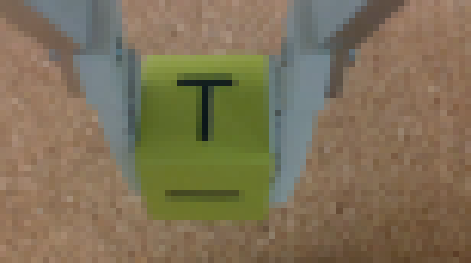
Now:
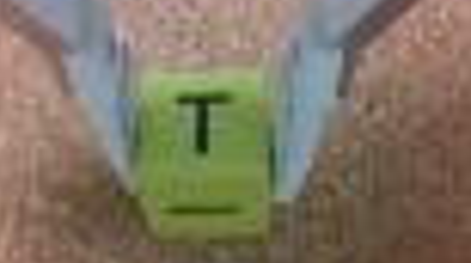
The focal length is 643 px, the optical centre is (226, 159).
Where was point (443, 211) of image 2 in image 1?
out of view
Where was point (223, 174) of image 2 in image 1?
moved
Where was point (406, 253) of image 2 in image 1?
out of view
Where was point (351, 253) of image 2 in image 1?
out of view
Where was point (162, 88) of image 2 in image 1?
moved
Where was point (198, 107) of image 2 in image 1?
moved
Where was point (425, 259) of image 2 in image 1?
out of view
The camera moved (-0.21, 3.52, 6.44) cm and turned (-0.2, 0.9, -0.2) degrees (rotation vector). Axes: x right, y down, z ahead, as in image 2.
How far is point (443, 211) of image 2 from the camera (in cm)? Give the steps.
In image 1: out of view, so can't triangulate
Depth by eye ≈ 18.8 cm
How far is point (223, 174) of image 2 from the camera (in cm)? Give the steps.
In image 1: it moved, so can't triangulate
Depth by eye ≈ 16.1 cm
